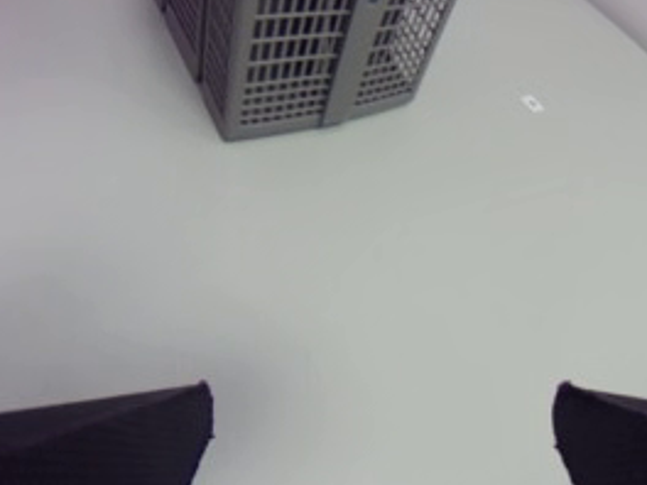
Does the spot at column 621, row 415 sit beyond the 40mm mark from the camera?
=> yes
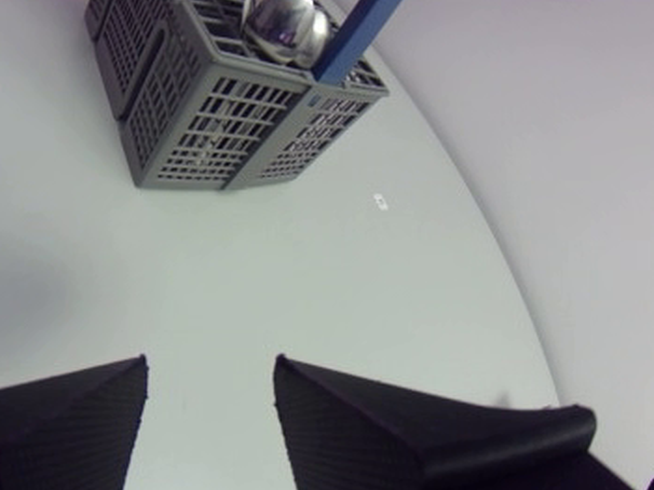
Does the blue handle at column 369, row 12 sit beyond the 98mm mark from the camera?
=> yes
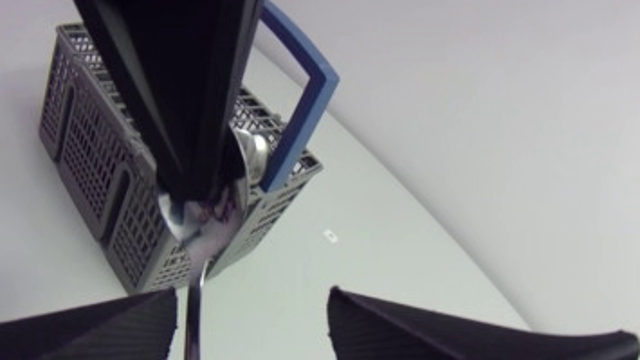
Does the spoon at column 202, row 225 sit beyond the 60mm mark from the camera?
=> yes
